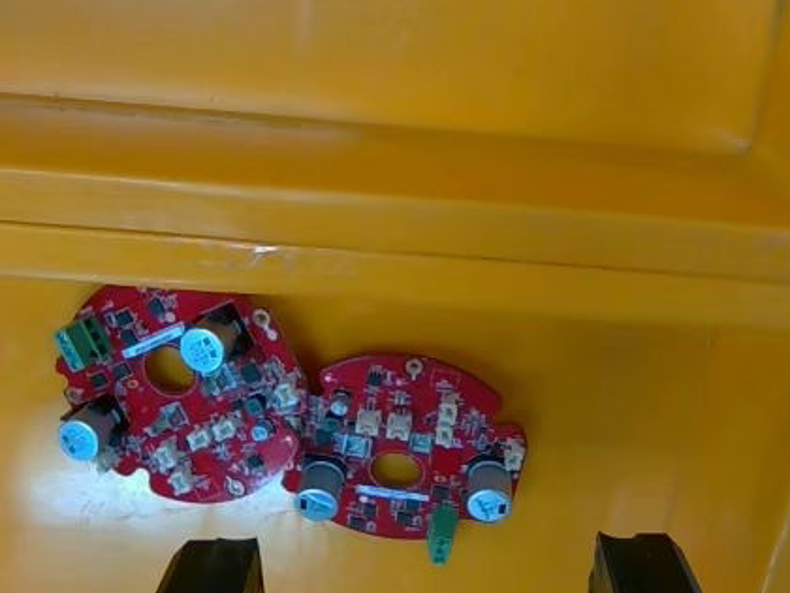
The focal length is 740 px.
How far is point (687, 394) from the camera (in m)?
0.280
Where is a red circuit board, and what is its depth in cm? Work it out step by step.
Location: (258, 411)
Edge pixels: (66, 388), (305, 405)
Apparent size = sqrt((305 - 66)^2 + (405 - 388)^2) = 240 px
Actual size ≈ 8.9 cm
Depth = focal length * actual size / apparent size = 740 * 8.9 / 240 = 27.4 cm
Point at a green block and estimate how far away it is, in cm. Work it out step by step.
Location: (442, 524)
Edge pixels: (434, 561), (448, 504)
Apparent size = sqrt((448 - 434)^2 + (561 - 504)^2) = 59 px
Actual size ≈ 2.3 cm
Depth = focal length * actual size / apparent size = 740 * 2.3 / 59 = 28.8 cm
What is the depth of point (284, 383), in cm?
25.6
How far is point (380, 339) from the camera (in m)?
0.269
